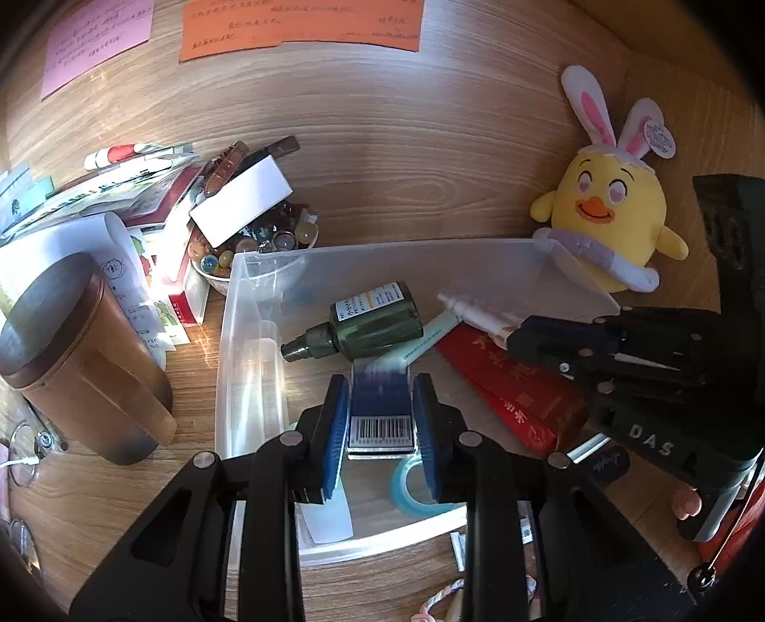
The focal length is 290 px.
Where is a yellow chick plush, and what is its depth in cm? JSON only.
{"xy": [606, 210], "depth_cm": 23.0}
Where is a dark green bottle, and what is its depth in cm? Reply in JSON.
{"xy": [381, 318], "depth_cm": 17.7}
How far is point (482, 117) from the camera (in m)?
0.248
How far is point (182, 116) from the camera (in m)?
0.166
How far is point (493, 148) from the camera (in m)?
0.277
